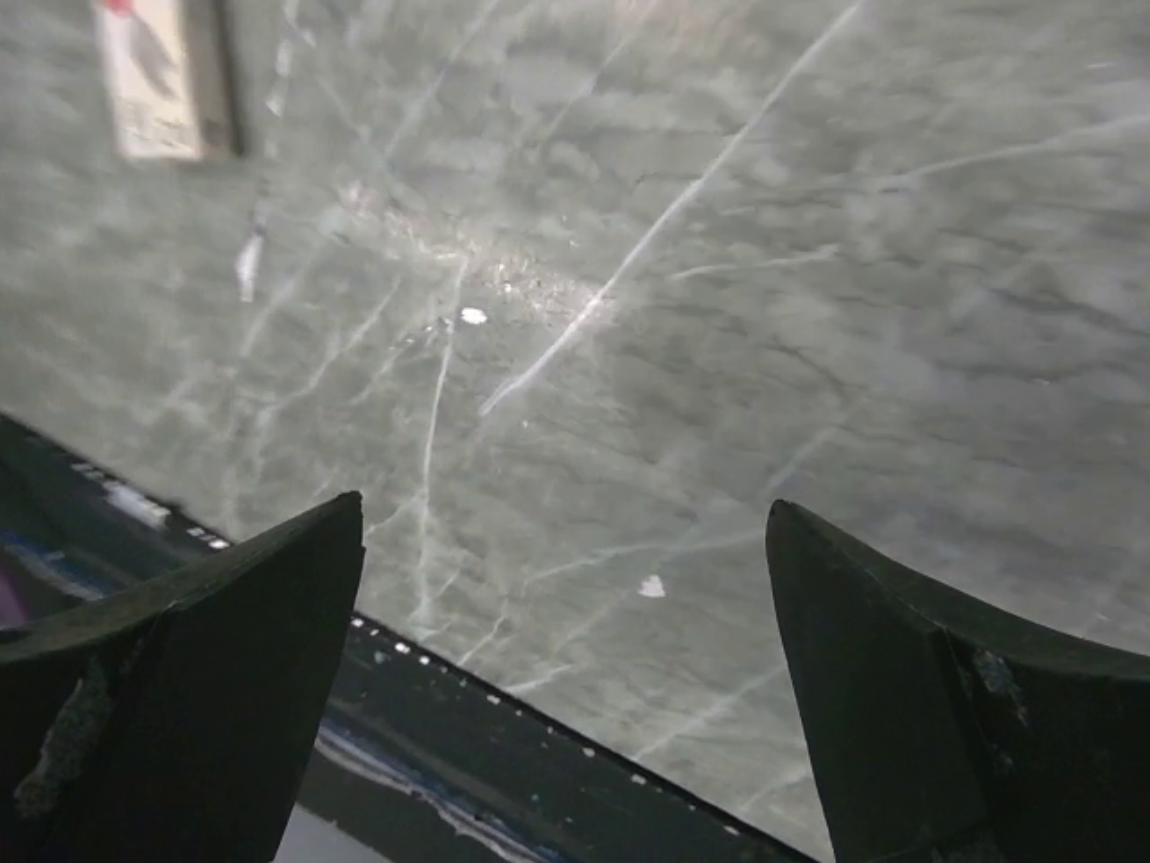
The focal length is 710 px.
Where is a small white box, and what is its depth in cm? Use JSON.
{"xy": [166, 72], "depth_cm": 21.5}
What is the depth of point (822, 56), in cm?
17.4
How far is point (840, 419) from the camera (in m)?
0.201
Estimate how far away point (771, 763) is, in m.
0.244
